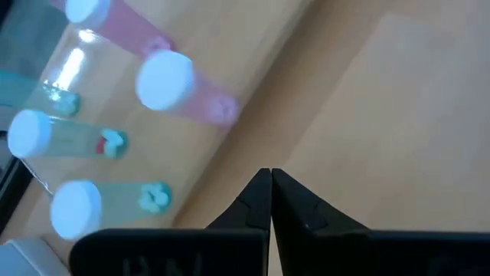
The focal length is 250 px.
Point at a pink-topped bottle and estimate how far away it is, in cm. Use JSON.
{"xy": [176, 91], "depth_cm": 10.3}
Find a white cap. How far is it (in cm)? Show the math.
Position in the image: (77, 200)
Edge pixels: (50, 210), (101, 210)
Apparent size = 101 − 50 = 51 px
Real size ≈ 2.4 cm
Distance = focal length × real size / apparent size = 250 × 2.4 / 51 = 11.8 cm
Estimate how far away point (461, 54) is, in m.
0.16
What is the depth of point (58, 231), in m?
0.12
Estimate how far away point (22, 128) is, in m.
0.14
